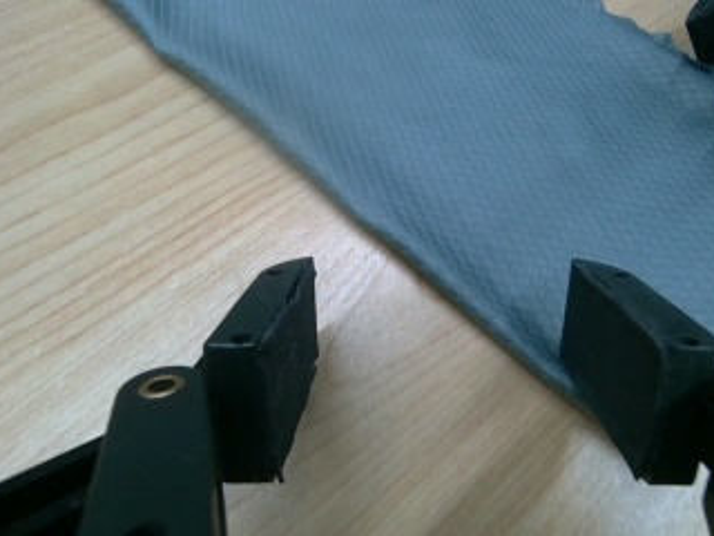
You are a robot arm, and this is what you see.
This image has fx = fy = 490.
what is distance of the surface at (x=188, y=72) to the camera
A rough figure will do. 16 cm or so.
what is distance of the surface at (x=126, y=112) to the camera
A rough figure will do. 15 cm or so.
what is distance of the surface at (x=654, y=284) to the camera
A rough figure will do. 10 cm or so.
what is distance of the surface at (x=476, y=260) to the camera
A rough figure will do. 12 cm or so.
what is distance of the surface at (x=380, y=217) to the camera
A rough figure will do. 13 cm or so.
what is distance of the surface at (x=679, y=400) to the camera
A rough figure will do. 6 cm or so.
